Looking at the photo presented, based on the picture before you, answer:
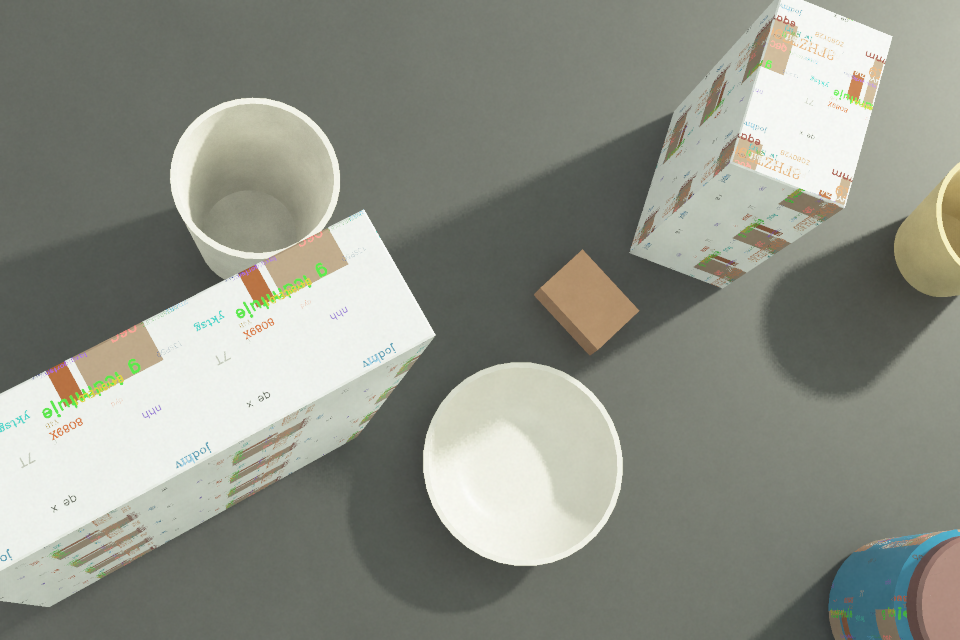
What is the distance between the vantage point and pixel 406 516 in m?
0.800

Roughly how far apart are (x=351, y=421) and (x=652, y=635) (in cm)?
24.0

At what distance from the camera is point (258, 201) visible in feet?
2.679

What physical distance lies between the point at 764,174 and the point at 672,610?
0.870ft

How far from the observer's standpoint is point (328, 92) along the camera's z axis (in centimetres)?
84.2

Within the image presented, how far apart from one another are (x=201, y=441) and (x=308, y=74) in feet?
1.272

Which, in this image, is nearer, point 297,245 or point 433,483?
point 297,245

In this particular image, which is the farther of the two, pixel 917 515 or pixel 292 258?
pixel 917 515

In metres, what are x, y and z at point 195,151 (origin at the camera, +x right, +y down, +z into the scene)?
(-0.143, -0.084, 0.729)

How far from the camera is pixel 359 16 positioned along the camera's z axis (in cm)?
85.5

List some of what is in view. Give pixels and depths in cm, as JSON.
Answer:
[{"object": "box", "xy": [763, 144], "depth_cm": 69.3}, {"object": "block", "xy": [586, 302], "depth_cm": 82.5}]

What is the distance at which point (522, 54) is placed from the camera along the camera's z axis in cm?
86.8

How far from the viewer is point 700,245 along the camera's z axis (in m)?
0.805

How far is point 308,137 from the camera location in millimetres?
731

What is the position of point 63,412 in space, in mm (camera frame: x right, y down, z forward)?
(-141, 31, 494)

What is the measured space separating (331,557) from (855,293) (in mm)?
350

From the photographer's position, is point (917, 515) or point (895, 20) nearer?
point (917, 515)

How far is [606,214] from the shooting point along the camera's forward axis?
85.7 centimetres
